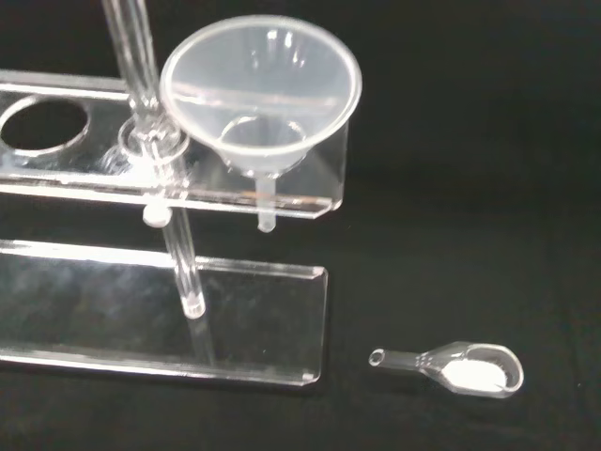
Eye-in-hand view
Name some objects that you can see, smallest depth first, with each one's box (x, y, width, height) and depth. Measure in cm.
glass tube: [102, 0, 104, 319]; 28.7 cm
clear plastic funnel: [161, 16, 201, 215]; 29.9 cm
white powder: [441, 360, 66, 33]; 41.2 cm
clear glass scoop: [369, 342, 155, 56]; 41.3 cm

